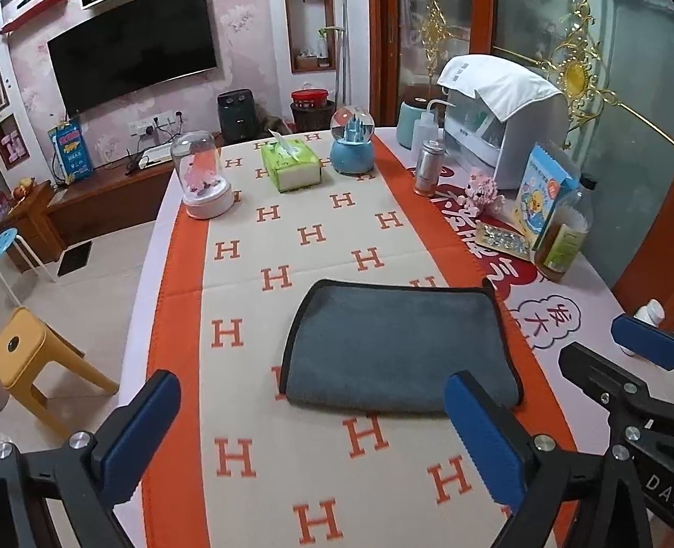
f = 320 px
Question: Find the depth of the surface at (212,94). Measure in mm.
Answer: 1706 mm

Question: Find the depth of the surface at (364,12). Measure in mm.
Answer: 1277 mm

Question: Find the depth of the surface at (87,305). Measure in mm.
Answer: 1342 mm

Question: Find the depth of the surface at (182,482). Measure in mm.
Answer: 268 mm

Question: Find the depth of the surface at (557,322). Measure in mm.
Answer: 424 mm

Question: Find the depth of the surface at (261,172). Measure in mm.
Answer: 713 mm

